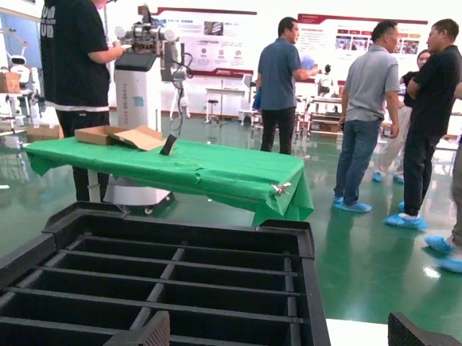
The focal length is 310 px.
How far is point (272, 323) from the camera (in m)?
0.265
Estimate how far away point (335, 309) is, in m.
1.600
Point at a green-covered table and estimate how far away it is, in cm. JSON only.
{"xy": [181, 169], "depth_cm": 120.5}
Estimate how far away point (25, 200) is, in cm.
258.8
